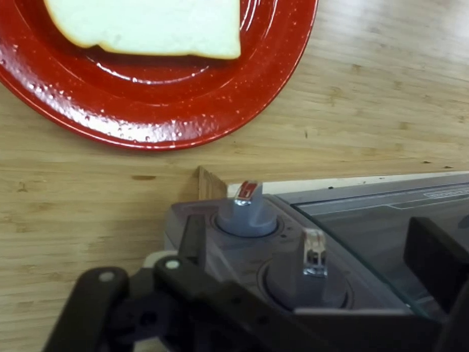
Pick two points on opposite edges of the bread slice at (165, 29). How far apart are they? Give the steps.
Real size: about 12.3 cm
Endpoints: (59, 29), (239, 29)
Size in pixels = 239 - 59 = 180 px
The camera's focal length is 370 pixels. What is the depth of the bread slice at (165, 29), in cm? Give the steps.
Distance = focal length * real size / size in pixels = 370 * 12.3 / 180 = 25.3 cm
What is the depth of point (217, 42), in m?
0.274
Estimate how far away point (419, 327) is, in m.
0.091
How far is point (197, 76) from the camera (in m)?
0.288
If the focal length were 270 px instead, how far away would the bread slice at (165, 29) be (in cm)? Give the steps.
Distance = focal length * real size / size in pixels = 270 * 12.3 / 180 = 18.4 cm
